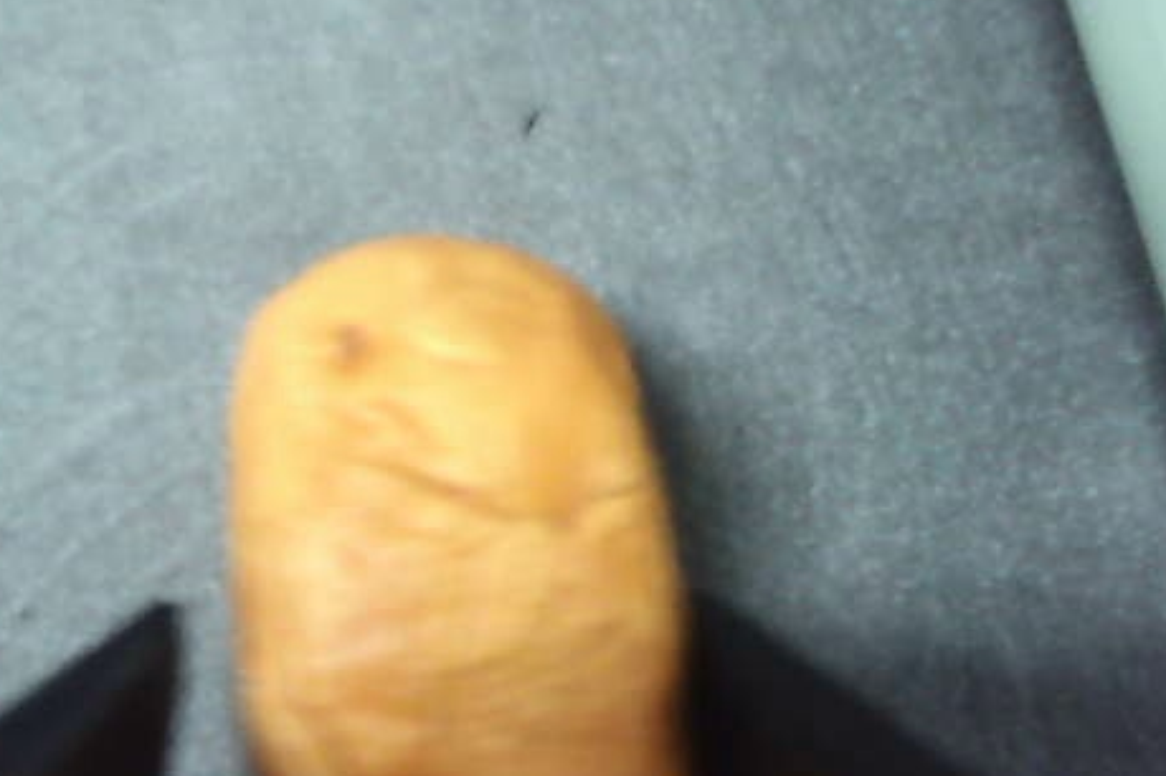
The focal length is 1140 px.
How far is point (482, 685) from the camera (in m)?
0.102
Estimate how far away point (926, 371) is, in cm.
15.8
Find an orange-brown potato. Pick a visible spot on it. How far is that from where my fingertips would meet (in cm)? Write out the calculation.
Where the fingertips would meet: at (437, 635), depth ≈ 12.3 cm
Orange-brown potato: at (462, 599), depth ≈ 10.4 cm
Ahead = object depth - fingertip depth = 10.4 - 12.3 = -1.9 cm
Right of the fingertips ≈ 0.2 cm
Down from the fingertips ≈ -0.8 cm
Distance = √(ahead² + right² + down²) = √((-1.9)² + 0.2² + (-0.8)²) = 2.1 cm
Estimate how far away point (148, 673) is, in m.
0.107
